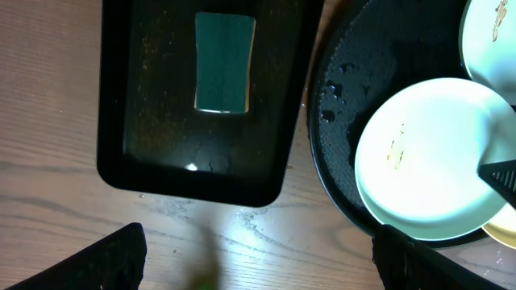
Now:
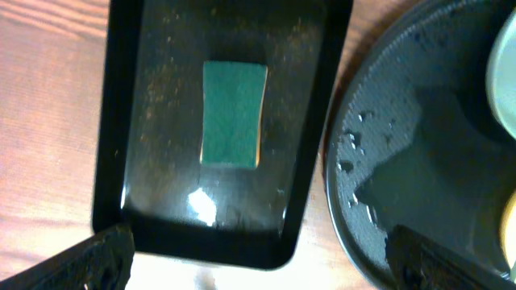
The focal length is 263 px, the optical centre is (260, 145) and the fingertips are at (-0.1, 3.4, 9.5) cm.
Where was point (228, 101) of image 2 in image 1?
[219, 51]
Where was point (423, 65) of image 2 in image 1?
[400, 20]
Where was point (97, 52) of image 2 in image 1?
[93, 5]
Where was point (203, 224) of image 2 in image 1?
[198, 169]
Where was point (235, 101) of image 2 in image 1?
[226, 50]
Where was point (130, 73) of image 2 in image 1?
[126, 25]
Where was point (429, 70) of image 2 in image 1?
[405, 25]
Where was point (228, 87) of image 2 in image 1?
[219, 37]
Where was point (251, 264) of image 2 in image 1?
[240, 203]
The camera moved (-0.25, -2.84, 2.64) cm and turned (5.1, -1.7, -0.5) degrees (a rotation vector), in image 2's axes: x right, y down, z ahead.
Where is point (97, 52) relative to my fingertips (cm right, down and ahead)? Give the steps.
Same point in image 1: (93, 5)
Lens distortion: small, but the point shifts too little to triangulate reliably
Estimated depth ≈ 24.2 cm
Right of the camera ≈ -15.2 cm
Down from the camera ≈ -8.7 cm
Offset = (right, down, depth) - fingertips = (-15.2, -8.7, 24.2) - (-0.1, 3.4, 9.5) = (-15.1, -12.1, 14.7) cm
Is that point where the fingertips would close? no
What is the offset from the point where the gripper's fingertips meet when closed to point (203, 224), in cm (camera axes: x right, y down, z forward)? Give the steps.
Same point in image 1: (198, 169)
Lens distortion: small
Without the rotation = (198, 169) rotated by (-5.1, 1.7, 0.5) degrees = (205, 192)
Disparity in y = 192 - 224 = -32 px
Pixels from centre = 192 - 145 = 47 px
Depth = (focal length × move down - pixels from centre × move ahead) / disparity = (263 × (-2.84) - 47 × 2.64) / (-32) = (-746.92 - 124.08) / (-32) = -871 / (-32) = 27.2 cm
Right of the camera = (x - centre x) × depth / focal length = (203 - 260) × 27.2 / 263 = -5.9 cm
Down from the camera = (y - centre y) × depth / focal length = (224 - 145) × 27.2 / 263 = 8.2 cm
Offset = (right, down, depth) - fingertips = (-5.9, 8.2, 27.2) - (-0.1, 3.4, 9.5) = (-5.8, 4.8, 17.7) cm
Is that point where the fingertips would close? no
